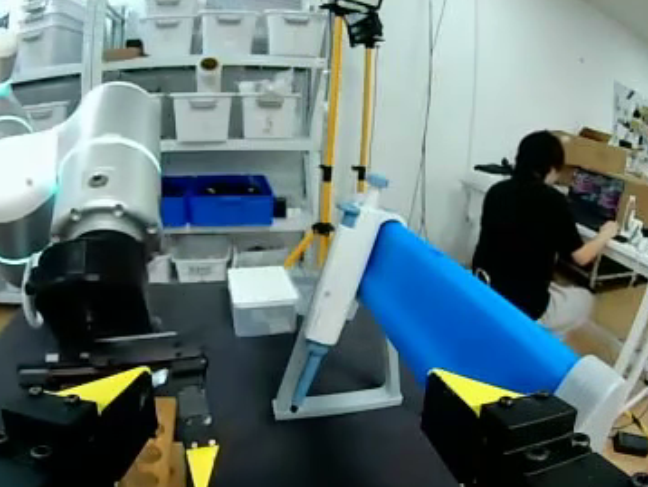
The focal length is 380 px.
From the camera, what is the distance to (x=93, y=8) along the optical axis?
1325 mm

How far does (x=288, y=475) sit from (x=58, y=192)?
353 mm

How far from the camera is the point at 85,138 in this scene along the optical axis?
0.275 metres

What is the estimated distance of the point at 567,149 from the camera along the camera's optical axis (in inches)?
100.61

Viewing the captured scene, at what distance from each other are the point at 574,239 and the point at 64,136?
62.54 inches

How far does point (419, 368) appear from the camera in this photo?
0.700 feet

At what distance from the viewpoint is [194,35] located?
5.593 ft

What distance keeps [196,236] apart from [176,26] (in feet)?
3.893

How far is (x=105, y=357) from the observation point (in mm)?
206

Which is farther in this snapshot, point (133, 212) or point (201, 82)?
point (201, 82)

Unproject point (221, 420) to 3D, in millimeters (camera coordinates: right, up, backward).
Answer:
(-120, -216, -416)

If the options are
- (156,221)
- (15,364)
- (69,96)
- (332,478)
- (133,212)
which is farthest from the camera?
(69,96)

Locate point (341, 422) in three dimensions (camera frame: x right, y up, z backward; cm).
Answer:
(2.4, -21.8, -43.1)

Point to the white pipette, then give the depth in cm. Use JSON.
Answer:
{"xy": [324, 299], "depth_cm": 30.7}

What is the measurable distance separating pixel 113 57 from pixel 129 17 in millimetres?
622

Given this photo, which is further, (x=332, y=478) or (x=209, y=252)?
(x=209, y=252)

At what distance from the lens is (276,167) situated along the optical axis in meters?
2.401

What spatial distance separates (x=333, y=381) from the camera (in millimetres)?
506
